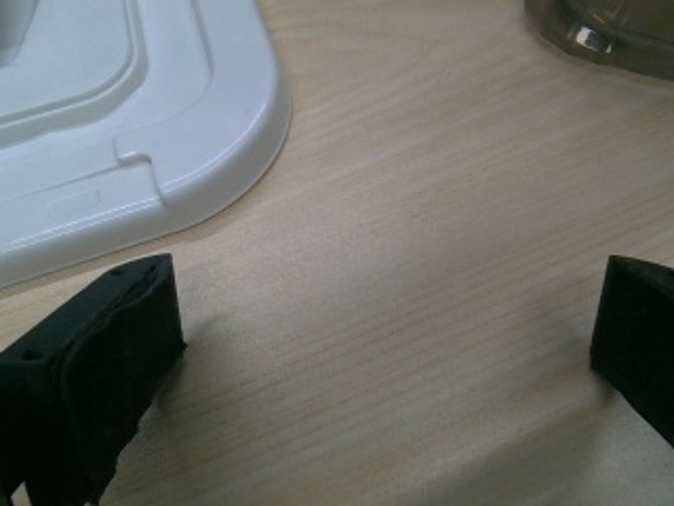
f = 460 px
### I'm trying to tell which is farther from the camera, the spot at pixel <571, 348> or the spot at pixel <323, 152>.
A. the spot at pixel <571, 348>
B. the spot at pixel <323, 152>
B

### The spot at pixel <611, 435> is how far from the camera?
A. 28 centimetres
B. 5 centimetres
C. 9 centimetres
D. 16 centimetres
C

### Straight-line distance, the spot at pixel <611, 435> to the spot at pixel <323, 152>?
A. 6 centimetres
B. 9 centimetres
B

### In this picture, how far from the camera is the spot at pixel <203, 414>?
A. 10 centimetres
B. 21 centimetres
A

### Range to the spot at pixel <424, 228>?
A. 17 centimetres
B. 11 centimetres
B

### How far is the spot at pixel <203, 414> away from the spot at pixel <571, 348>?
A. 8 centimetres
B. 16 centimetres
A

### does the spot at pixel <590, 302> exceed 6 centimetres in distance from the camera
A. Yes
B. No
A

